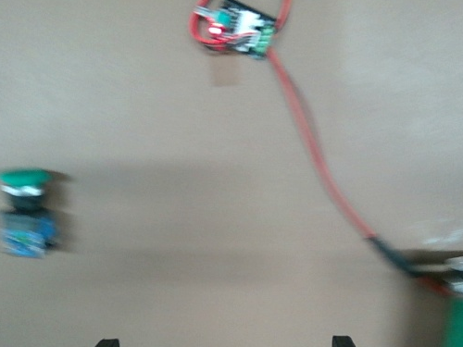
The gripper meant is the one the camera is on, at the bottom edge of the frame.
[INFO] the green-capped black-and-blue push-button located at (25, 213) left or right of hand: Left
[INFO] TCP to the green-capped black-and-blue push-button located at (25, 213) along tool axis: 16 cm
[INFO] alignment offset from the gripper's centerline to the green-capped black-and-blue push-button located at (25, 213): Left: 19 cm, up: 5 cm
